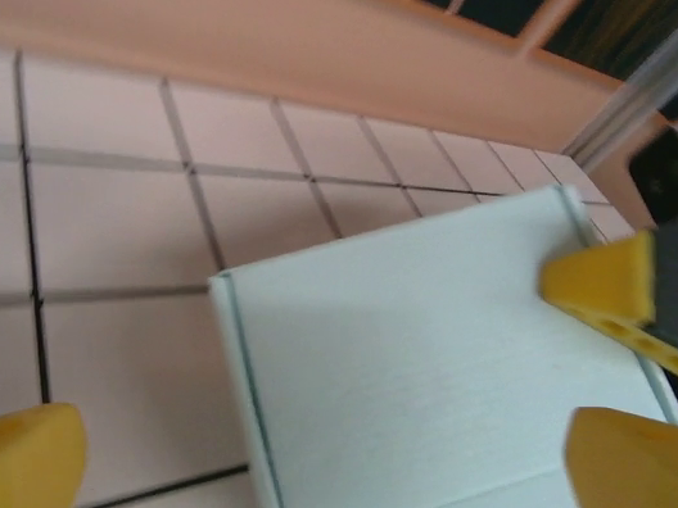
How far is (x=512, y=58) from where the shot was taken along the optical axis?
0.582 m

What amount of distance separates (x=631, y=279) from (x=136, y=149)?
11.47 inches

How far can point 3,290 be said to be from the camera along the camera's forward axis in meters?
0.230

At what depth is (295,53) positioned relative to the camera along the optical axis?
1.512ft

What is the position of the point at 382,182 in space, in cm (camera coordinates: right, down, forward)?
(3.8, -6.3, 45.3)

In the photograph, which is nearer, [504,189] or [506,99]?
[504,189]

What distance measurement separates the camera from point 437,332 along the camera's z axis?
19.3 cm

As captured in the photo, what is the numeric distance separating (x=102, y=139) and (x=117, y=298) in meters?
0.124

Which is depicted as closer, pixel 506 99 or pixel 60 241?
pixel 60 241

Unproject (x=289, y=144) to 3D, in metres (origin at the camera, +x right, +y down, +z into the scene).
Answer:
(-0.041, -0.091, 0.421)

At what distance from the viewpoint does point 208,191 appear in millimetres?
339

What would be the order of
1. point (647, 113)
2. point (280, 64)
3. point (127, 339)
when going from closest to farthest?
point (127, 339) < point (280, 64) < point (647, 113)

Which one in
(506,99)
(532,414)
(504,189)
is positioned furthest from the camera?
(506,99)

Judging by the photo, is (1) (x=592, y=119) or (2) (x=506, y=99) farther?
(1) (x=592, y=119)

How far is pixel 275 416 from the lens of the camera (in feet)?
0.598

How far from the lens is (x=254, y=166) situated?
0.381m

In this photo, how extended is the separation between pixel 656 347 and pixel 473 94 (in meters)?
0.479

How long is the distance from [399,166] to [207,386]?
307mm

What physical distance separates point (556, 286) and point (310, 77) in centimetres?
36.4

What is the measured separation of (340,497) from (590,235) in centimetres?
13.8

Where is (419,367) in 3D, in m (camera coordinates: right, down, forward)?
(0.029, 0.042, 0.188)

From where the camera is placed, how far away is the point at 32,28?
35.0 centimetres

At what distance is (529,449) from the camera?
18.0 cm
